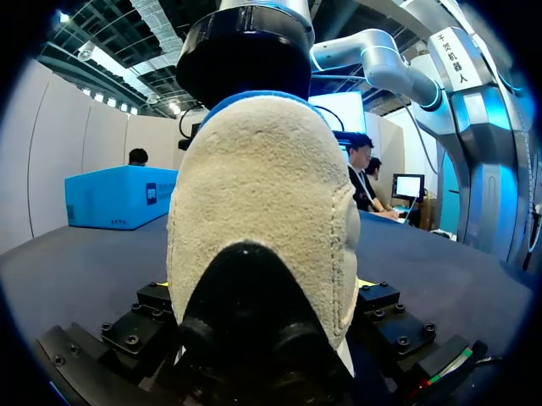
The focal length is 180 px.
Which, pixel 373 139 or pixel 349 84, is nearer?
pixel 373 139

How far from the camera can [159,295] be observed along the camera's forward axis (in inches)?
2.39

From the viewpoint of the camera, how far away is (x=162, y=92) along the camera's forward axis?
353.7cm

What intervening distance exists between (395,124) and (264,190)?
10.761 ft

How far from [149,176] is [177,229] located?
44.3cm

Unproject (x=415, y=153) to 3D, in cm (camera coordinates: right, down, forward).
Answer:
(239.0, -87.5, 211.7)

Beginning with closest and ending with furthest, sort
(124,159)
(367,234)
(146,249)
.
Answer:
(146,249)
(367,234)
(124,159)

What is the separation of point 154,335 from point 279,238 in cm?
5.7

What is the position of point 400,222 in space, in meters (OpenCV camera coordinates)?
(0.334, 0.041, 0.369)

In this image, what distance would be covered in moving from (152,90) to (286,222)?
548.7 cm

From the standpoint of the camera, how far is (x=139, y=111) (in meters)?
3.653

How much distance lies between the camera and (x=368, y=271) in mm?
172

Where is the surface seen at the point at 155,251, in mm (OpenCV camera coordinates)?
(-168, 66, 220)

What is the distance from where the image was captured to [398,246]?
0.230 m

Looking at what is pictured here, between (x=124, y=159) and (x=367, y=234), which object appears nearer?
(x=367, y=234)

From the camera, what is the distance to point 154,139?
7.066 ft

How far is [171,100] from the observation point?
3.939m

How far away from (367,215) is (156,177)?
0.617m

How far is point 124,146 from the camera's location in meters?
1.782

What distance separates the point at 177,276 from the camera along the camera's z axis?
49 millimetres

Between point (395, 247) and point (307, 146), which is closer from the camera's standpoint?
point (307, 146)

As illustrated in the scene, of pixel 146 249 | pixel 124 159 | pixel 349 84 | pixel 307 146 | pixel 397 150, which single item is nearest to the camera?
pixel 307 146

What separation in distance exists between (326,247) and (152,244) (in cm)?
29.4
